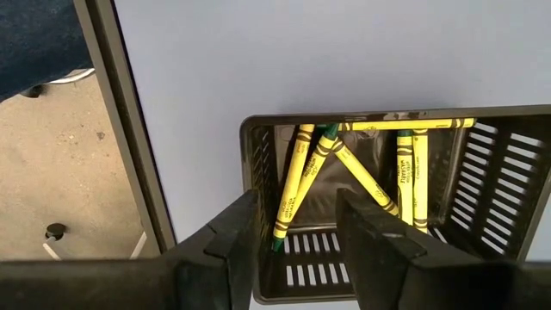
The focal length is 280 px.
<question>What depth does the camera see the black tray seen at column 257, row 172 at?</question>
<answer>14.6 cm.</answer>
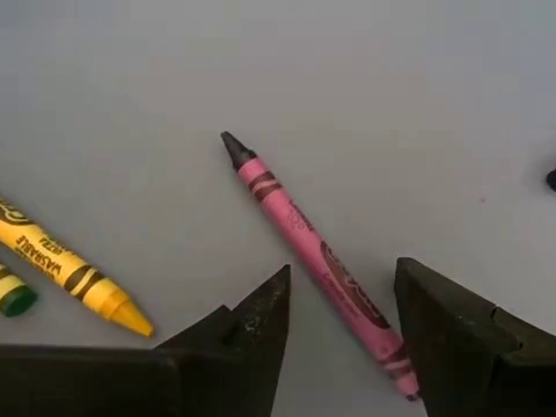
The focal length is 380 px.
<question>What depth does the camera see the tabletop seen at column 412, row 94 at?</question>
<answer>12.7 cm.</answer>
